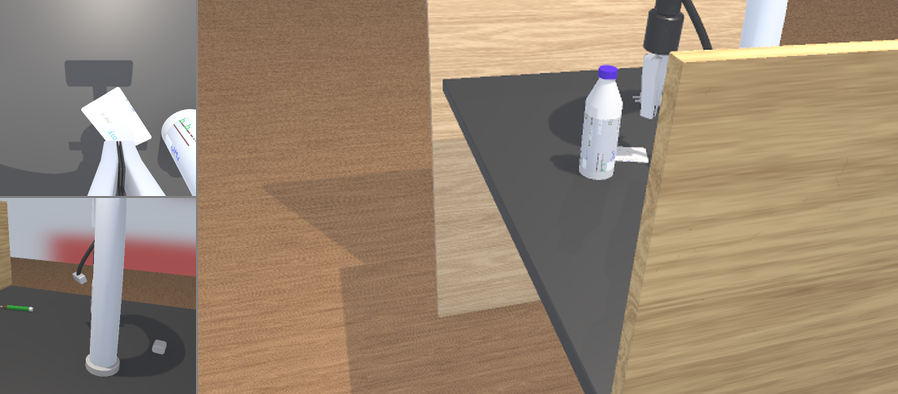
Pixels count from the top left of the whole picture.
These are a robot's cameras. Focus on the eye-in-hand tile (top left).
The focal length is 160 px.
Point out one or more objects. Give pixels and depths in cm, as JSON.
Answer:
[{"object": "card", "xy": [116, 118], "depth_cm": 19.3}]

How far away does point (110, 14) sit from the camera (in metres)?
0.147

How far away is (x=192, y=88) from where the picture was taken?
0.568ft

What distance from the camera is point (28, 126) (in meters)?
0.203

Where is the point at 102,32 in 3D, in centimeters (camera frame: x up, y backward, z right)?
(6.4, -15.3, 0.4)

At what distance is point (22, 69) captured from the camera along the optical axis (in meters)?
0.172

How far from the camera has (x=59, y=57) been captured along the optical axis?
0.541ft

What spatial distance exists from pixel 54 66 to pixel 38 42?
0.028 m

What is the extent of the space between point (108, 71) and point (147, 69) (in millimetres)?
42

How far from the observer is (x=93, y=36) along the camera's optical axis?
15.5 cm

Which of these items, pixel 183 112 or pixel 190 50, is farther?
pixel 183 112

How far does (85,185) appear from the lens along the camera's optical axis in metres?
0.247

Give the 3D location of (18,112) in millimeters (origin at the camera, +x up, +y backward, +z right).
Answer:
(-18, -195, -98)

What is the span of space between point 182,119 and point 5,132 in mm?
221

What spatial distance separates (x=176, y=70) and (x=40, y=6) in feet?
0.494

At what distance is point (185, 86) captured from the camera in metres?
0.173
